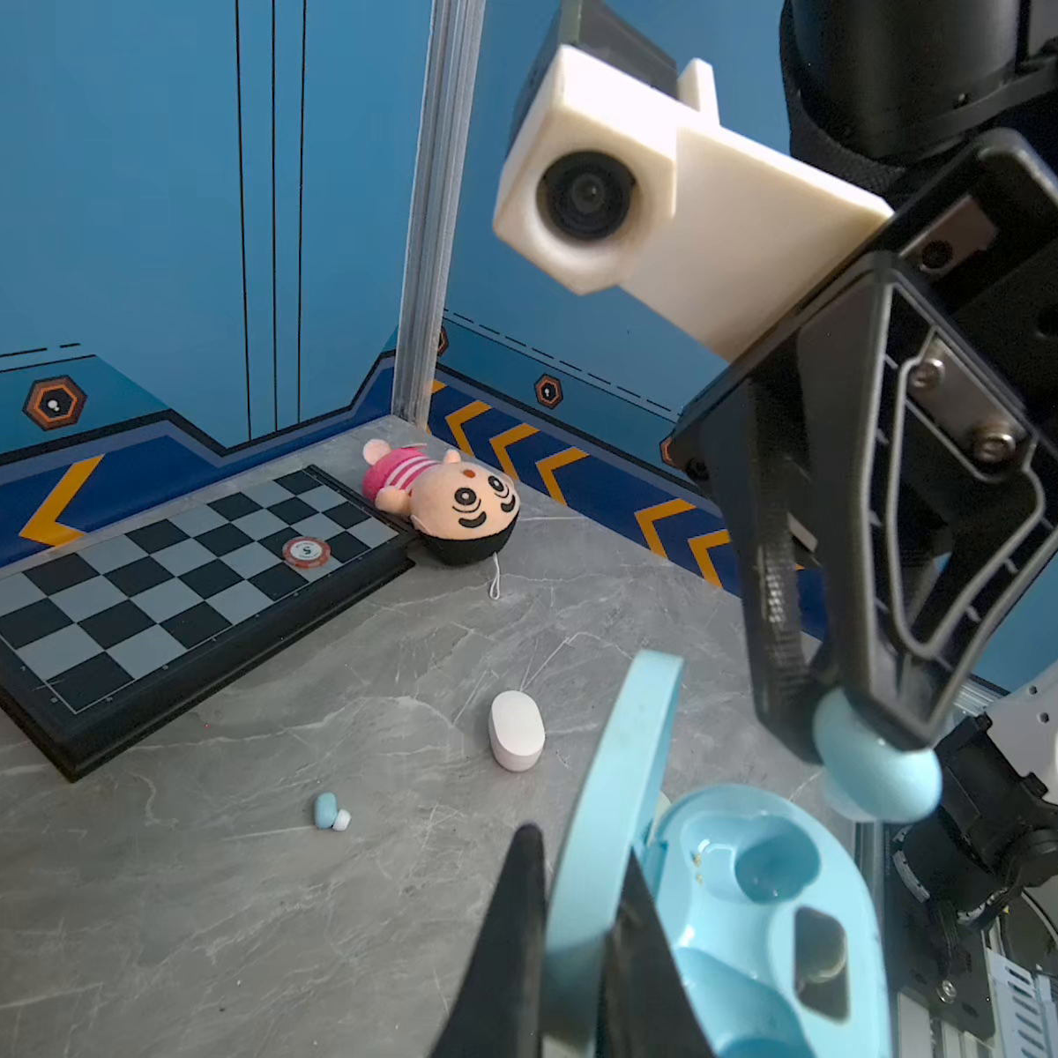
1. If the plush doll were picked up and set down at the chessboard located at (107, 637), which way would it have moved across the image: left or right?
left
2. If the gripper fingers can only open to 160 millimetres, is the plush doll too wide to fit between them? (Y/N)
N
